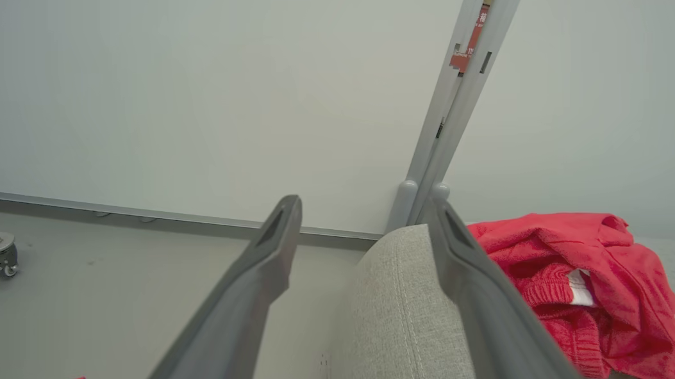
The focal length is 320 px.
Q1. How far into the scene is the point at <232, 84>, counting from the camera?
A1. I'd estimate 527 millimeters.

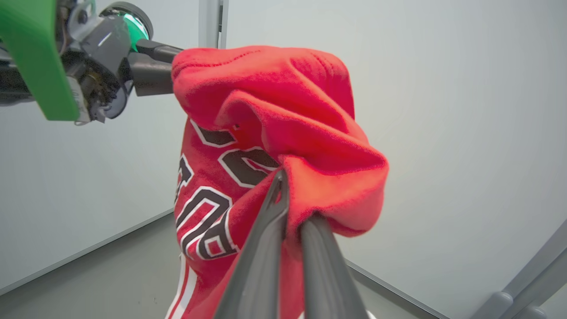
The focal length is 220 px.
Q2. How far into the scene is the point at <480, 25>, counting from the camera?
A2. I'd estimate 401 millimeters.

